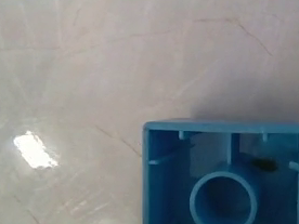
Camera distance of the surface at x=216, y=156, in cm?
Around 10.2cm.

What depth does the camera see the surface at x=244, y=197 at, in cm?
Around 9.7cm.

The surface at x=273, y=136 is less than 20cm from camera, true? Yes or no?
Yes.

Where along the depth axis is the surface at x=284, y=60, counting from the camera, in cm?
Around 9.8cm.

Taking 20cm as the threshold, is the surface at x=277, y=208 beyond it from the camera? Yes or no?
No.

